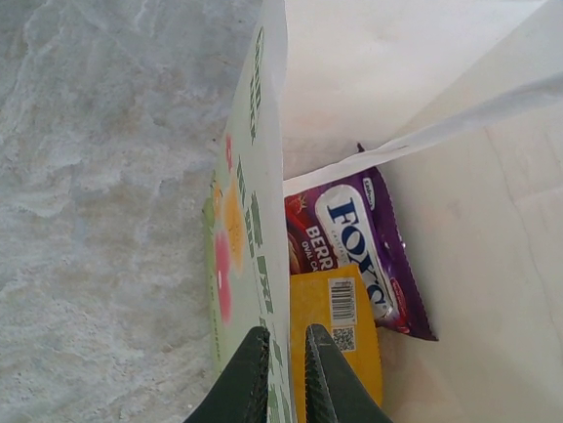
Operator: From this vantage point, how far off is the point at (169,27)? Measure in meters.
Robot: 0.397
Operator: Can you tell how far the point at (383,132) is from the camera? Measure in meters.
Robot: 0.245
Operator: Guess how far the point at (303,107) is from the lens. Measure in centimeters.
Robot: 20.8
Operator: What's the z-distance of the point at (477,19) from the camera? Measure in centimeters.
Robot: 15.6
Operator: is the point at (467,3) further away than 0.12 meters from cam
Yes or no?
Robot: Yes.
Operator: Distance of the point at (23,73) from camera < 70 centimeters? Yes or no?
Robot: Yes.
